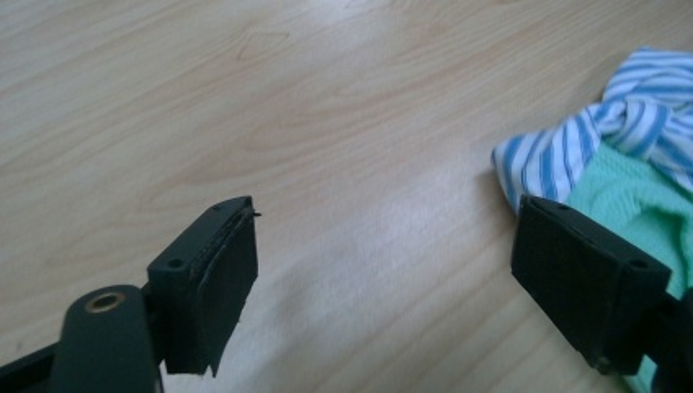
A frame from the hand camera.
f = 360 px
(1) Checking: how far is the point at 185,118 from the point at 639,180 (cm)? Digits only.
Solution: 20.5
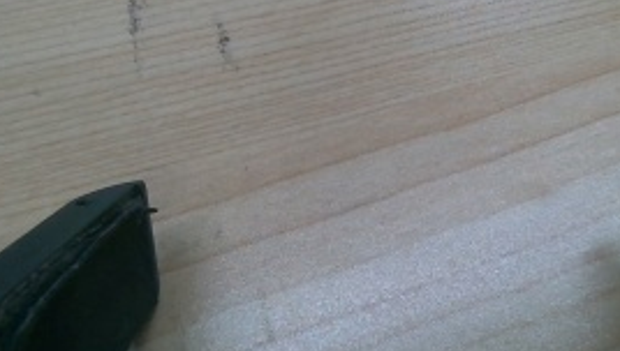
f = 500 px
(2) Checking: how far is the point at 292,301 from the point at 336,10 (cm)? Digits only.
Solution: 7.4
